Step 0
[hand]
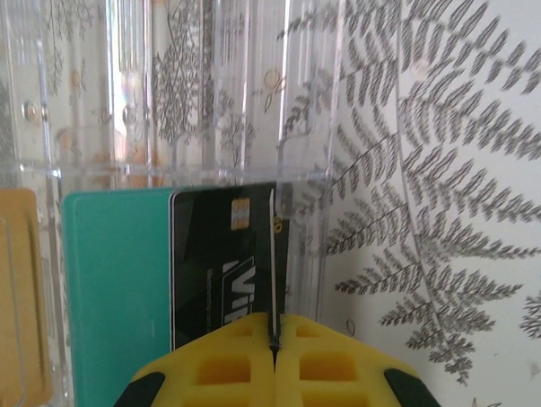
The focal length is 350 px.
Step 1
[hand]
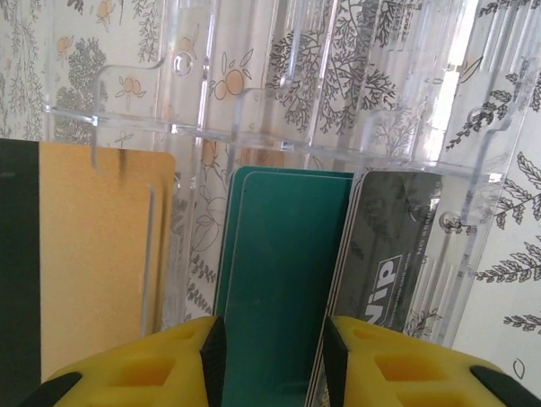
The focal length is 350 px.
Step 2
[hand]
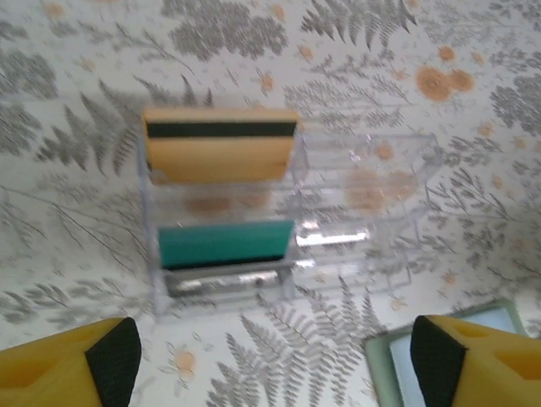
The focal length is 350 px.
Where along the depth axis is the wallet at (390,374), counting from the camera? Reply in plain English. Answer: The wallet at (390,374) has a depth from the camera of 0.279 m.
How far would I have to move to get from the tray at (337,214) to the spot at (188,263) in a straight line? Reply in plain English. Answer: The Euclidean distance from the tray at (337,214) to the spot at (188,263) measures 0.149 m.
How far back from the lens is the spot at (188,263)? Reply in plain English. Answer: Seen from the camera, the spot at (188,263) lies at a depth of 0.228 m.
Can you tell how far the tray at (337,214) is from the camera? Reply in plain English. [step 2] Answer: The tray at (337,214) sits 0.319 m from the camera.
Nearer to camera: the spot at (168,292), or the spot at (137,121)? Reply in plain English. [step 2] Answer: From the camera's viewpoint, the closer of the spot at (168,292) and the spot at (137,121) is the spot at (168,292).
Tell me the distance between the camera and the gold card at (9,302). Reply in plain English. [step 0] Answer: The camera is separated from the gold card at (9,302) by 0.123 m.
